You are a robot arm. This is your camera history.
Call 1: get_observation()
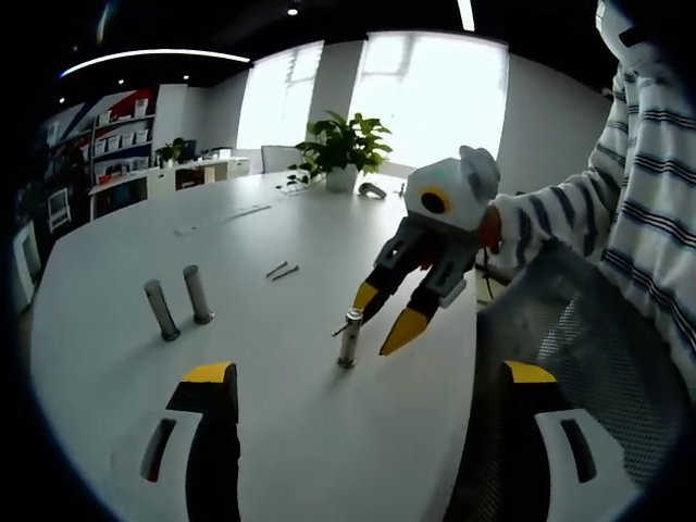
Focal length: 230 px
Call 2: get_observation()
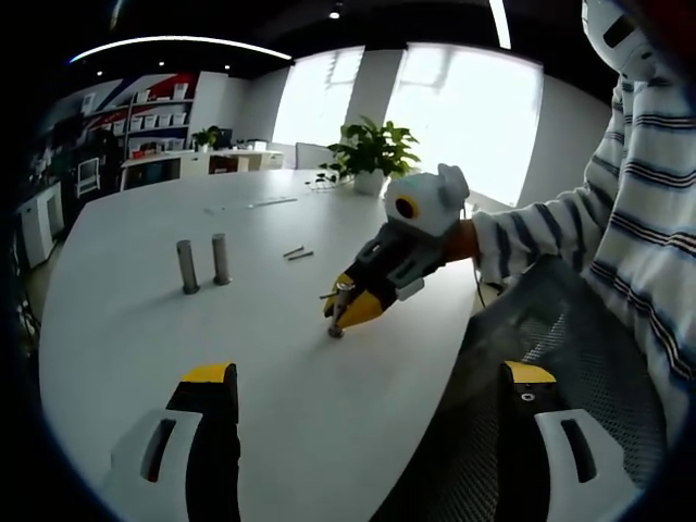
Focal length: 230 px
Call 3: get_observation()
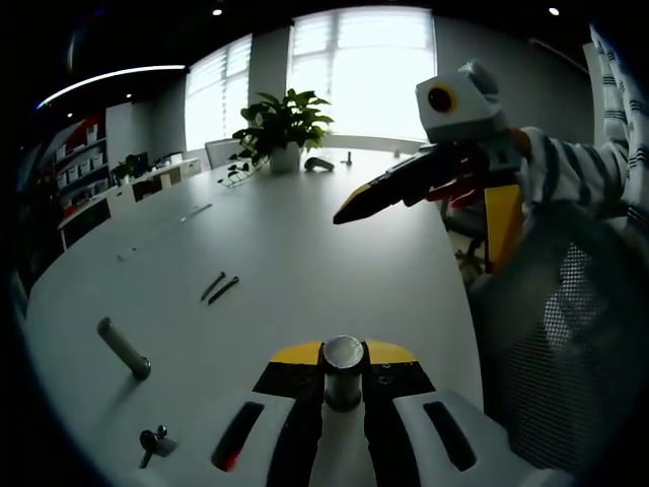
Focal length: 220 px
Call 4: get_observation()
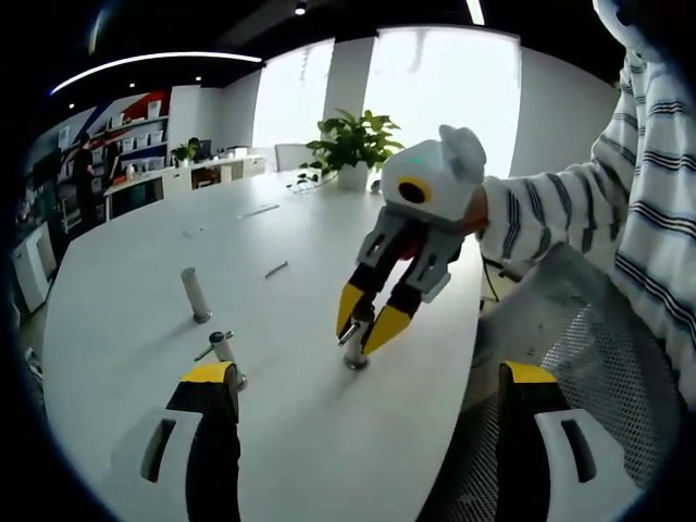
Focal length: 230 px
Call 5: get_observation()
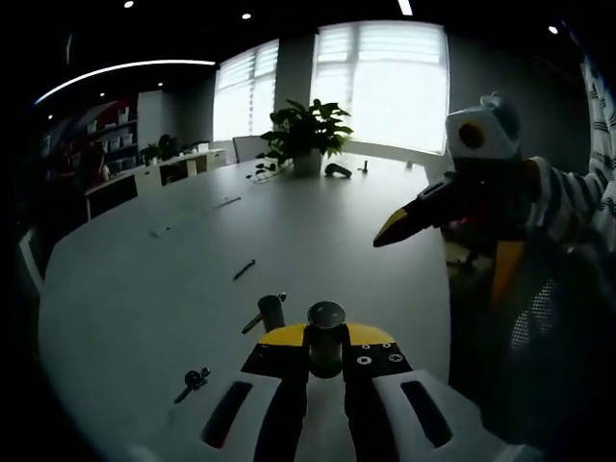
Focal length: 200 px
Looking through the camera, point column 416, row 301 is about 24.6 cm away.
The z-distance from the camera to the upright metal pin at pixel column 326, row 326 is 9.5 cm.
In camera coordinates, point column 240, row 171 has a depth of 97.3 cm.
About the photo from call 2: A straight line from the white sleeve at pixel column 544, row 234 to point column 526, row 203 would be 228.5 cm long.
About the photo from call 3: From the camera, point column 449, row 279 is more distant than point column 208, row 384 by 12.7 cm.
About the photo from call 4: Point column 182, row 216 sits 51.3 cm from the camera.
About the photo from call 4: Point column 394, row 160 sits 15.9 cm from the camera.
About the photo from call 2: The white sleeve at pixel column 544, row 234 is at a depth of 23.3 cm.
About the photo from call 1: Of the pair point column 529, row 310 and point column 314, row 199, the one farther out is point column 314, row 199.
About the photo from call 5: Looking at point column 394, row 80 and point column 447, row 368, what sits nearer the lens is point column 447, row 368.
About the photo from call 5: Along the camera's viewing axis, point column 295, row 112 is 77.4 cm out.
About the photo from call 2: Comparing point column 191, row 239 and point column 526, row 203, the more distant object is point column 526, row 203.
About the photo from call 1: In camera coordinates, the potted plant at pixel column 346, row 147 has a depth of 85.7 cm.
